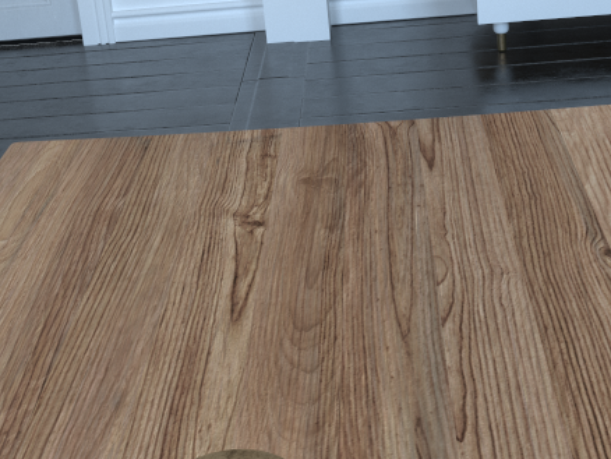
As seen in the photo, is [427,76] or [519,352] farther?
[427,76]

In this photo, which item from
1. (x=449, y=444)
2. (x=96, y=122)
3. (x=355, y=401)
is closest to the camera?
(x=449, y=444)

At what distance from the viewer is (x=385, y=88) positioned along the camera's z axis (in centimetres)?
377

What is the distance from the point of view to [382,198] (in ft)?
4.28

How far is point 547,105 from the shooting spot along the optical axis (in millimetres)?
3516

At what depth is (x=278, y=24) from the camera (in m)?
4.27

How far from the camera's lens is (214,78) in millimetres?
4014

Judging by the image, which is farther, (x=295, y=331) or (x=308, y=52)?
(x=308, y=52)

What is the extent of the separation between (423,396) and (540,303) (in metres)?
0.17

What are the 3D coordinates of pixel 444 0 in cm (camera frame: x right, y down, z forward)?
(50, -82, 440)

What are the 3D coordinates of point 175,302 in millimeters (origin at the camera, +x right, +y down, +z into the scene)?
(-119, 65, 1135)

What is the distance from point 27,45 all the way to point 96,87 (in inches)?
27.6

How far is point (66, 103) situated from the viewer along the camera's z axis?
12.8ft

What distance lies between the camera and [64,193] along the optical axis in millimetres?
1382

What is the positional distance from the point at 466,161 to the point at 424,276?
27 centimetres

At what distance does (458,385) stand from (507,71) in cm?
294

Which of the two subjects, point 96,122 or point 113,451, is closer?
point 113,451

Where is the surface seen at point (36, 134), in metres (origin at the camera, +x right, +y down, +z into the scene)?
(-0.81, -0.28, 3.68)

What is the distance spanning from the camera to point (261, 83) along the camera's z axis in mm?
3913

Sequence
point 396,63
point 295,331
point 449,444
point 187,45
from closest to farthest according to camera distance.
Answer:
point 449,444 < point 295,331 < point 396,63 < point 187,45

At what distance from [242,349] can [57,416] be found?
16 cm

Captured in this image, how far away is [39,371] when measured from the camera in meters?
1.04

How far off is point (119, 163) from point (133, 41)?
10.3 feet
